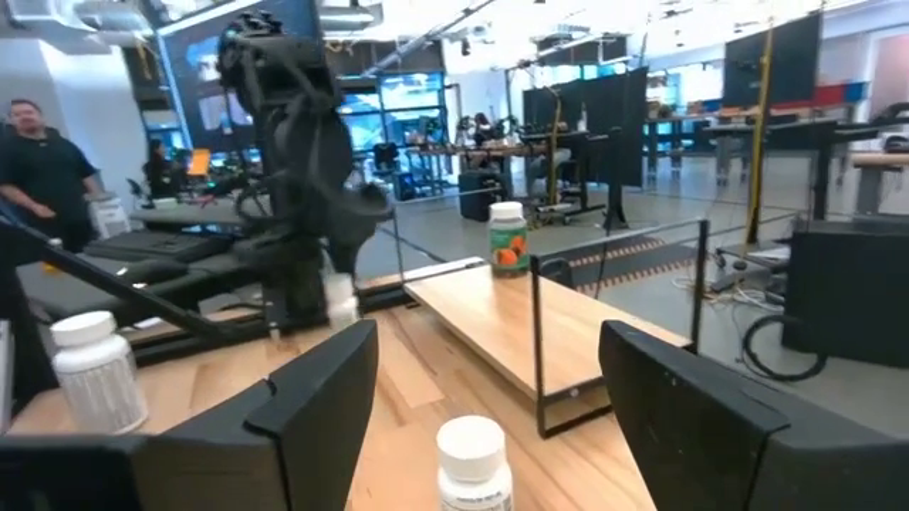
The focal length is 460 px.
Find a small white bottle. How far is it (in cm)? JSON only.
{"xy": [475, 470], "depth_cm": 28.1}
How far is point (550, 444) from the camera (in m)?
0.422
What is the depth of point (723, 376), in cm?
7.5
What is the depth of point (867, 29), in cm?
351.1
